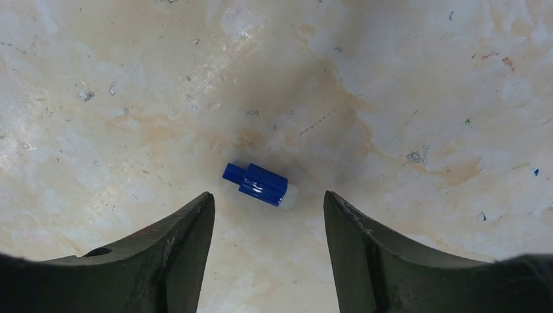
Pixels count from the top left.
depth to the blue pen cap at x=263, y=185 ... 0.146 meters
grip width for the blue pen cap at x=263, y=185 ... 0.016 meters
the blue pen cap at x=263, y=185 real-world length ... 0.034 meters
